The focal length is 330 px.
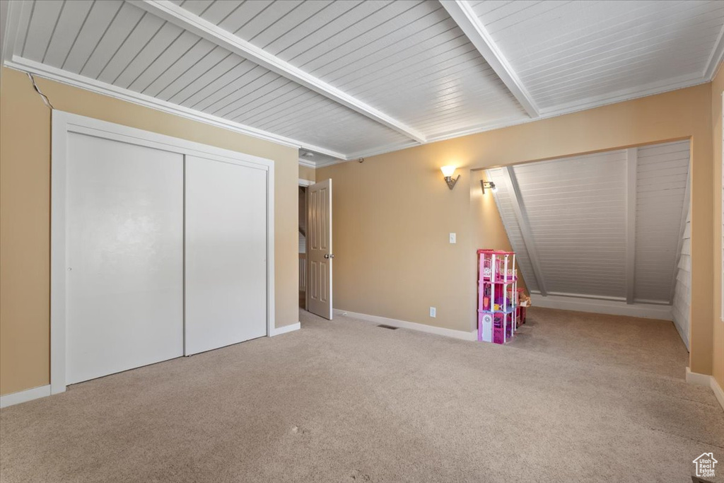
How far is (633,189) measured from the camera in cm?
378

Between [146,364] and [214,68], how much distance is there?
266 centimetres

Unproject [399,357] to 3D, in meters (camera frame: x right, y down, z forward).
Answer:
(0.37, 1.15, 3.25)

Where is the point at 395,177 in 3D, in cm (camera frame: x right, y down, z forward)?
(47, -90, 456)

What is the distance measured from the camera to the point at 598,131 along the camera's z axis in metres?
3.03

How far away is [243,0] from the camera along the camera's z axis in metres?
1.79

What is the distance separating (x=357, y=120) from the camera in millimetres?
3619

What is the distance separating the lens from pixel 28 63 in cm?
239

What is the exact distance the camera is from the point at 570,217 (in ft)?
14.5

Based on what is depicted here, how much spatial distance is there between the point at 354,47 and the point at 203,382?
9.20 feet

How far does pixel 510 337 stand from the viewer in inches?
157

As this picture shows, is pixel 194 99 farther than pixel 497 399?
Yes

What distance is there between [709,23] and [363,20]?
2.07 m

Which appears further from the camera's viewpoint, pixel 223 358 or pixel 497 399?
pixel 223 358

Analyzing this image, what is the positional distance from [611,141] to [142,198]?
4.30 metres

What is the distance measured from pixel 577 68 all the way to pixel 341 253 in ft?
12.0

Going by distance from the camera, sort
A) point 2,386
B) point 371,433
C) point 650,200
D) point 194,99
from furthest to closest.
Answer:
1. point 650,200
2. point 194,99
3. point 2,386
4. point 371,433

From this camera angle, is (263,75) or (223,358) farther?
(223,358)

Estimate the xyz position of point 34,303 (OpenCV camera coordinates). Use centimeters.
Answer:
(-245, 47, 245)

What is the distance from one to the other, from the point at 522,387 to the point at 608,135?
7.74 feet

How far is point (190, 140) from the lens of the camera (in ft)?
11.0

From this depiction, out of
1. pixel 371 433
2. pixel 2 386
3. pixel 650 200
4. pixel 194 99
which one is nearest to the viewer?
pixel 371 433

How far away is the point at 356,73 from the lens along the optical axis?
2.58 meters
